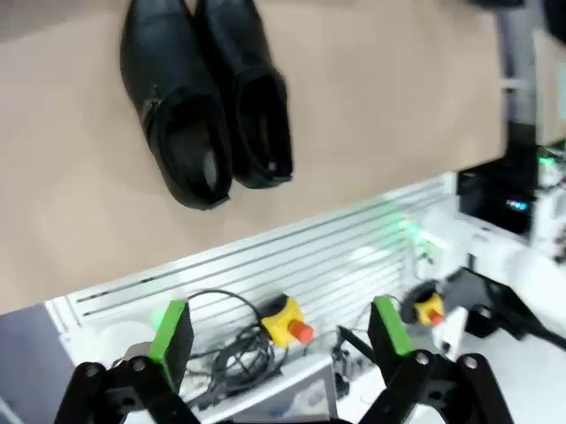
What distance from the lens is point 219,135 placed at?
0.290 m

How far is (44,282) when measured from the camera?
1.025ft

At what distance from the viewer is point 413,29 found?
484mm

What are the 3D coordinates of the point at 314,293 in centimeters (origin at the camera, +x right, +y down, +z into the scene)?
(7.1, 17.3, 70.5)

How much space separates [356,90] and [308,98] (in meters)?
0.091

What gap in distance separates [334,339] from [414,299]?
282 millimetres

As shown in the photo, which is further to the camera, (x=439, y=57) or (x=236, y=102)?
(x=439, y=57)

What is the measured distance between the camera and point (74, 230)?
321 mm

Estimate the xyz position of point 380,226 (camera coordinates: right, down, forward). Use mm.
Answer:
(239, 24, 756)

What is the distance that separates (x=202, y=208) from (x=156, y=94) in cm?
11.9

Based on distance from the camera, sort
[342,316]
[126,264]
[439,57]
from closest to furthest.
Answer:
[126,264], [439,57], [342,316]

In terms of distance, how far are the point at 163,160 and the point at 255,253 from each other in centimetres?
35.1

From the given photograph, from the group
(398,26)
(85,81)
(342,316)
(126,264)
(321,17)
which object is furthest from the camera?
(342,316)

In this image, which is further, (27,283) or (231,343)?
(231,343)

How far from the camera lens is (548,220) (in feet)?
4.762

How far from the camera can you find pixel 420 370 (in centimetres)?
8.6

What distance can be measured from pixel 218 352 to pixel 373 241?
0.437 m

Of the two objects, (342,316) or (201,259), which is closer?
(201,259)

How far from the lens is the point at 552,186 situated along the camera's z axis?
4.461 ft

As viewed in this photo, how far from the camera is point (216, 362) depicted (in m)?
0.583

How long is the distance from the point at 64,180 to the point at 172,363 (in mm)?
297

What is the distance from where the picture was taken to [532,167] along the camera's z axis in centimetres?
126.8

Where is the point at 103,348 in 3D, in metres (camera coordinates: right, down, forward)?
(-0.323, 0.237, 0.481)
